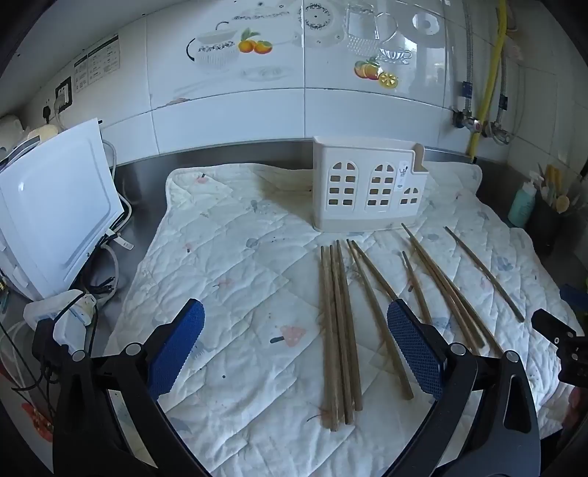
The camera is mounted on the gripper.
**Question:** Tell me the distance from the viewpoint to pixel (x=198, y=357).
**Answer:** 19 cm, roughly.

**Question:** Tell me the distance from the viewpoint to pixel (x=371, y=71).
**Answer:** 35 cm, roughly.

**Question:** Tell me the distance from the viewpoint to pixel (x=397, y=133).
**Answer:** 43 cm, roughly.

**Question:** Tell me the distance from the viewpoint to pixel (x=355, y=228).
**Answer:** 36 cm, roughly.

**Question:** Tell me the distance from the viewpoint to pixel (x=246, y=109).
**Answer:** 39 cm, roughly.

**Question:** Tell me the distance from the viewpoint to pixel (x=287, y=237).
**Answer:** 35 cm, roughly.

